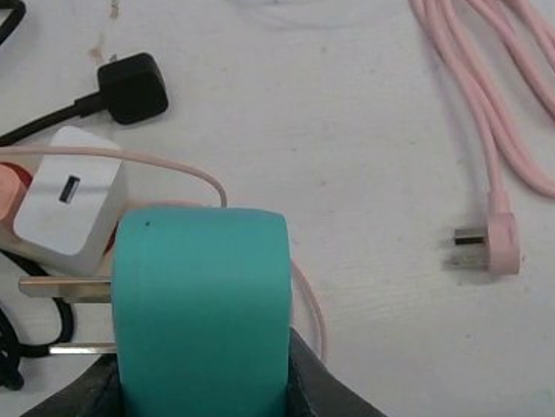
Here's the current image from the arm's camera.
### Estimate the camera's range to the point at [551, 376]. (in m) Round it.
0.35 m

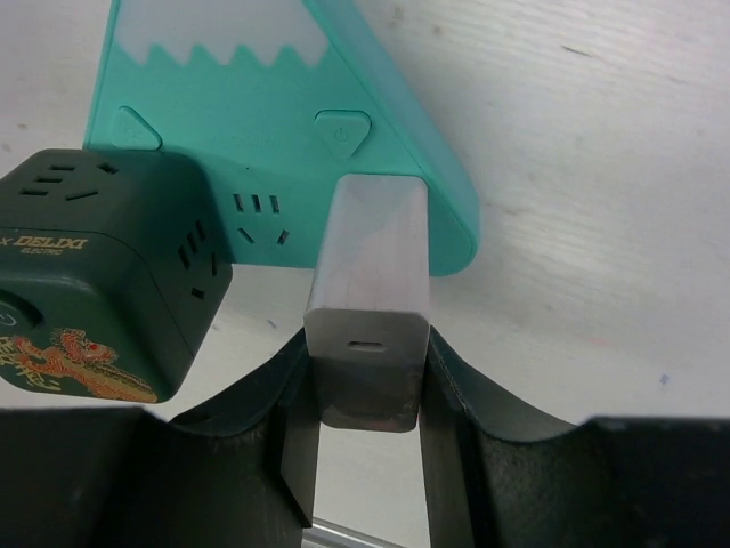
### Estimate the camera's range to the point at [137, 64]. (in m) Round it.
0.12 m

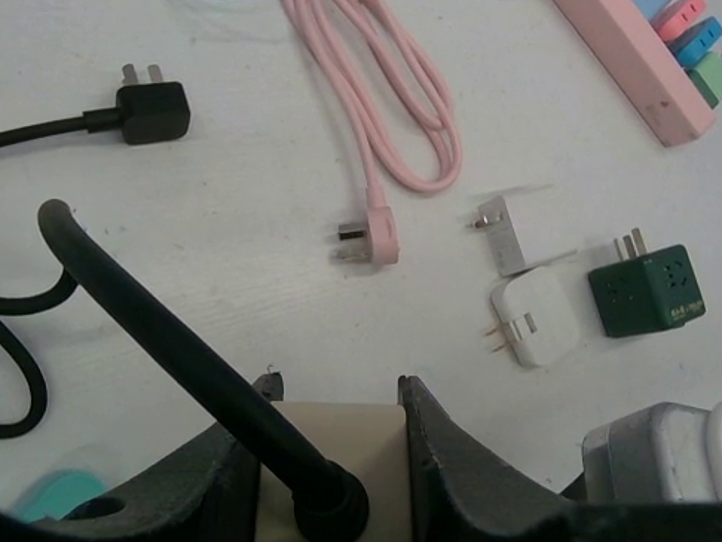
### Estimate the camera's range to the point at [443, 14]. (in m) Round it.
0.45 m

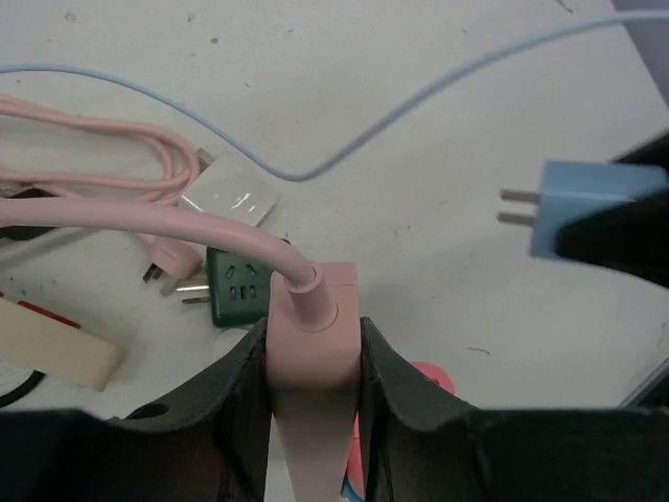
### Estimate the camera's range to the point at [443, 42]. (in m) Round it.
0.44 m

